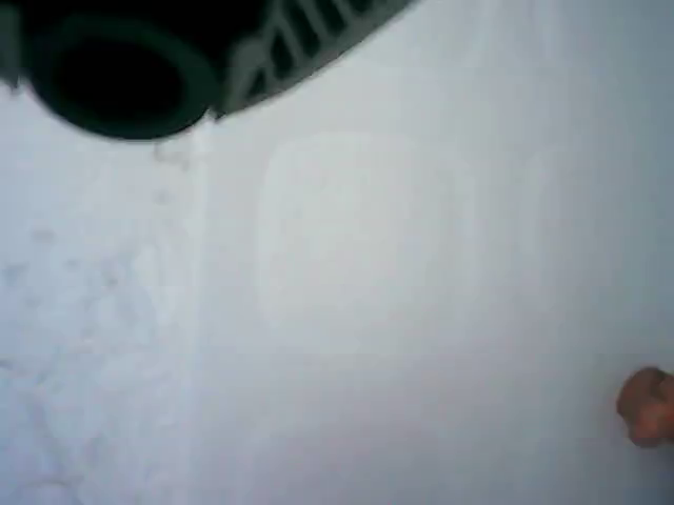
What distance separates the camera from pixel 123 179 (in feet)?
0.85

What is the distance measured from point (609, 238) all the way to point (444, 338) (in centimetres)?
10.7

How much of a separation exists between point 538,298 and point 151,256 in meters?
0.22

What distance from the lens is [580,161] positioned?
10.36 inches

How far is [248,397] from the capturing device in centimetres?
27.0

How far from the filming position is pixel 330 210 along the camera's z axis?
262 millimetres

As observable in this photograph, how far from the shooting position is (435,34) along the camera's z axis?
0.26m

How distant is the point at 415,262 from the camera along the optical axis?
26.6cm

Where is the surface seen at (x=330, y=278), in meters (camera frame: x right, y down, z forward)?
(0.000, 0.019, 0.265)

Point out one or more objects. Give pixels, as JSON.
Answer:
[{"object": "black sleeve", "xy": [117, 74]}]

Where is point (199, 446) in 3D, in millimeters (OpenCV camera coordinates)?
(-74, 115, 273)

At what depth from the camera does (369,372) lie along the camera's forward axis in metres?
0.27

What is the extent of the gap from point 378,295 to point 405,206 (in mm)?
51

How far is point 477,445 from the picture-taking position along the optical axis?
0.910 ft

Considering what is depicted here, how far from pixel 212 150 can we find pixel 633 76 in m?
0.23
